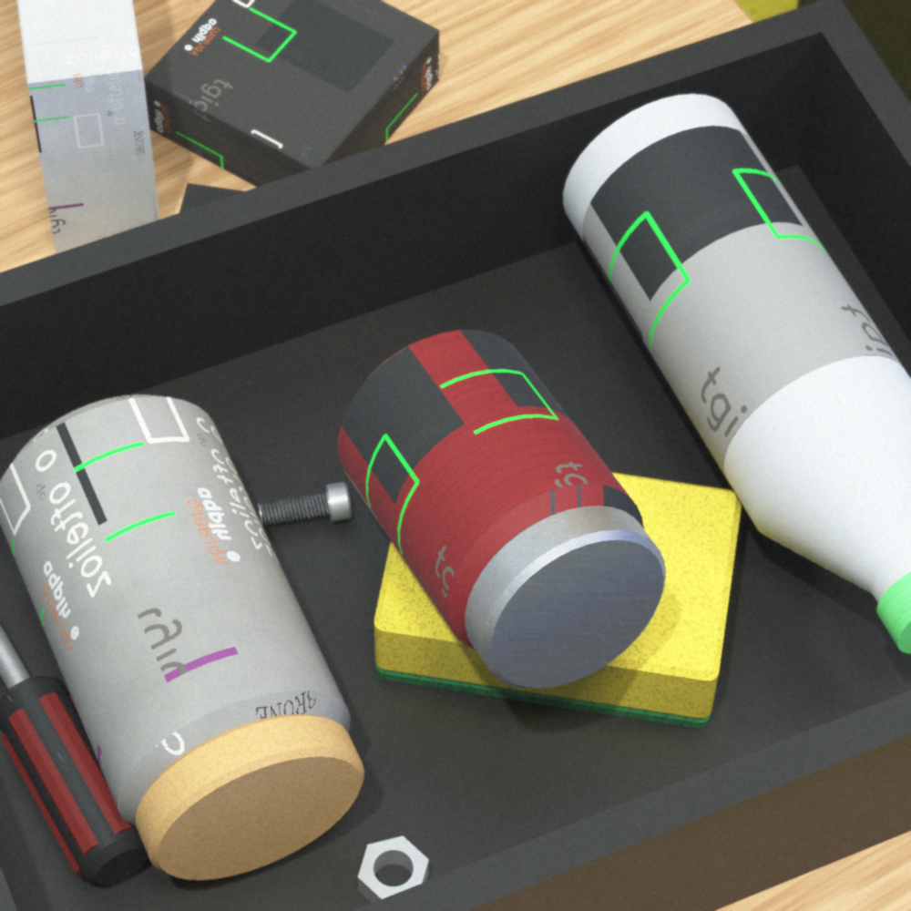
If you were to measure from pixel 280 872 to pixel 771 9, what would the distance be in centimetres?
121.1

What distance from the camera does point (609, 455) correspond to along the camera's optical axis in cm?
98.4

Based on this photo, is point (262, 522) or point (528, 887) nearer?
point (528, 887)

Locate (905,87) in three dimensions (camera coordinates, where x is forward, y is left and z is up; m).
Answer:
(1.526, -0.235, 0.192)

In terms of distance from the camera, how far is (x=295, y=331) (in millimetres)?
1005

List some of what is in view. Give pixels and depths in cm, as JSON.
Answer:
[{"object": "nut", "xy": [386, 856], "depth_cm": 89.6}, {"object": "jar", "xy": [179, 637], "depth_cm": 85.5}]

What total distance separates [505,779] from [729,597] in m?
0.099

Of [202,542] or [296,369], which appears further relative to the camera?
[296,369]

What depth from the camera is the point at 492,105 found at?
106.9 cm

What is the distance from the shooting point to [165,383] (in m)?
0.997

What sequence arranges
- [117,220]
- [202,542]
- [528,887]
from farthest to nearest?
[117,220] > [202,542] > [528,887]

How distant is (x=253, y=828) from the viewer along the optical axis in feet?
2.846

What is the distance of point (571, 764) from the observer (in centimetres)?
92.1

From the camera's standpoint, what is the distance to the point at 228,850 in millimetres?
872

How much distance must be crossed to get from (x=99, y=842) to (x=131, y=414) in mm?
130

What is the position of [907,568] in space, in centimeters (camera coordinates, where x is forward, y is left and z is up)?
(88.5, -13.7, -3.4)

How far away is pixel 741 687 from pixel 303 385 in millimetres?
184

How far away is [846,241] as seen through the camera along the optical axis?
1034 millimetres
